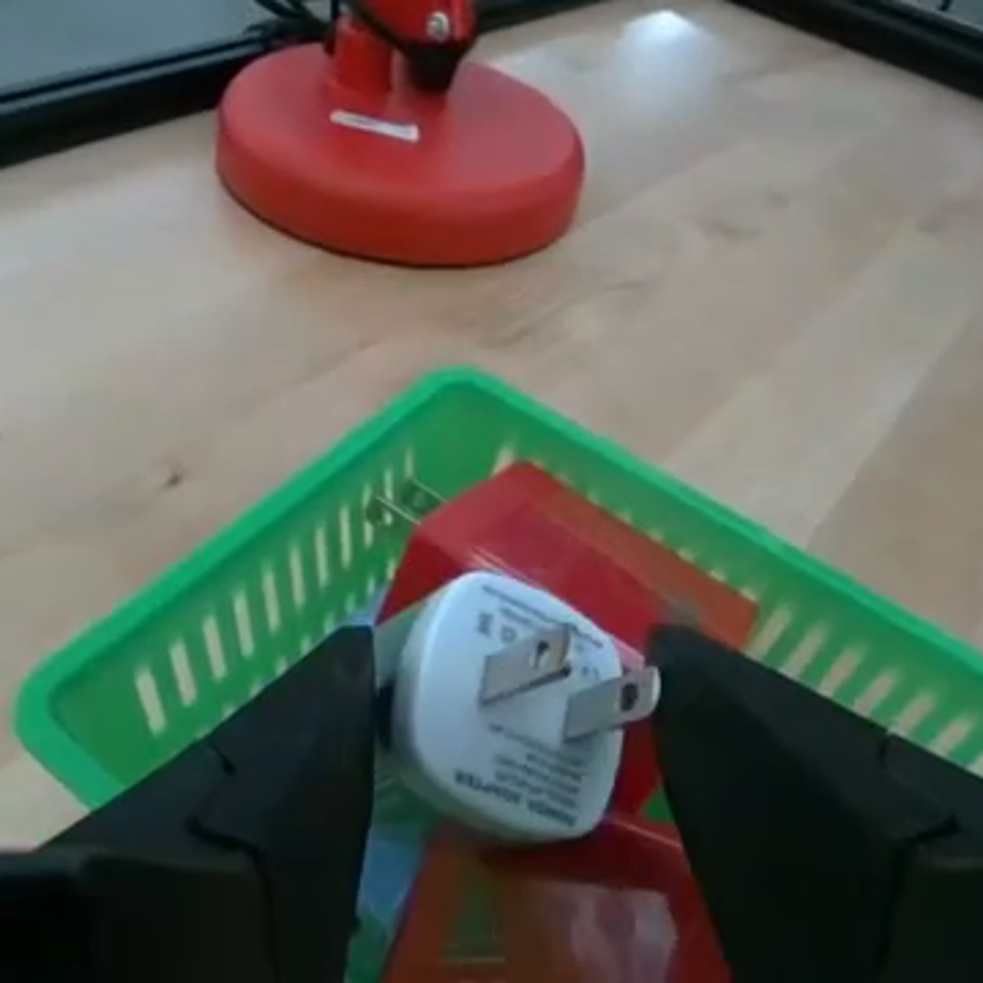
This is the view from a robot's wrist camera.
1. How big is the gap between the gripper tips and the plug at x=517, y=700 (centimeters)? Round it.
1 centimetre
